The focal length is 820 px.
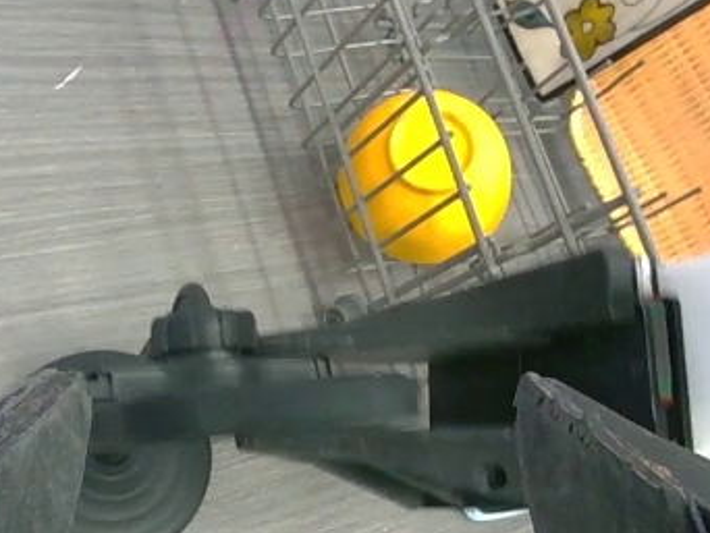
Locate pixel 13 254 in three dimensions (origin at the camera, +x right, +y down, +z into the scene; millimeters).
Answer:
(-188, -7, 441)

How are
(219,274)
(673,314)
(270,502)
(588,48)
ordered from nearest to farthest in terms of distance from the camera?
(673,314) → (270,502) → (219,274) → (588,48)

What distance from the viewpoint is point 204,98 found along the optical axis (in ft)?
1.795

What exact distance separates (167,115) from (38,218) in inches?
4.56

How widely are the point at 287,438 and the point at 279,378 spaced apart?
0.019 meters

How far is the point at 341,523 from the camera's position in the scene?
0.483m

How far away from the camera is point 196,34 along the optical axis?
563mm

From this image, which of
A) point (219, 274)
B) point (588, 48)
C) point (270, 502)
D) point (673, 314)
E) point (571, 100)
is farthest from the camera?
point (571, 100)

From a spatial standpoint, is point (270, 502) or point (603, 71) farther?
point (603, 71)

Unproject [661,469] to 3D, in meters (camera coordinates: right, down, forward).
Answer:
(0.037, 0.024, 0.099)

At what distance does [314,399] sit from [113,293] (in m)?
0.256

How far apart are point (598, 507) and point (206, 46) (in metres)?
0.508

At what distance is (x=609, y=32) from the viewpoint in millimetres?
616

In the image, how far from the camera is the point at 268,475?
0.470m

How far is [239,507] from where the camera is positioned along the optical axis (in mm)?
454

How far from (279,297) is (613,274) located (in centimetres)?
31.1

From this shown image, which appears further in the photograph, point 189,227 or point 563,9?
point 563,9

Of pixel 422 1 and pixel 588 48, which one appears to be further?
pixel 422 1

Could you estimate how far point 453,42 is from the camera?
2.270 ft

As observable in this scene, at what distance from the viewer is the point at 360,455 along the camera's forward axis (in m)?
0.244

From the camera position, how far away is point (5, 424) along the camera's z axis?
0.112m

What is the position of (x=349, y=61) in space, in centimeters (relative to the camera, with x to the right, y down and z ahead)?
(-0.5, -15.6, 62.5)

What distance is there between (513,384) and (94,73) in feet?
1.191
